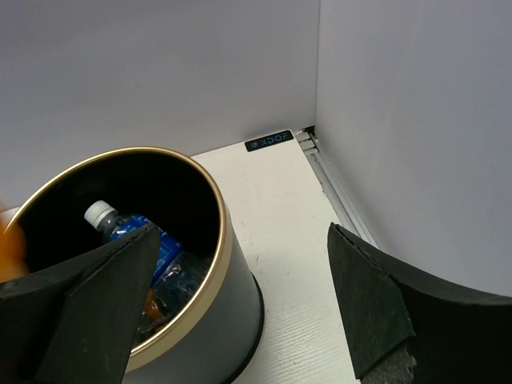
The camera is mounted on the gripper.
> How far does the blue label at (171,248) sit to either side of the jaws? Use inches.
About 3.6 inches to the left.
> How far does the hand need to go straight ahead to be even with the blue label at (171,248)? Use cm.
About 10.1 centimeters.
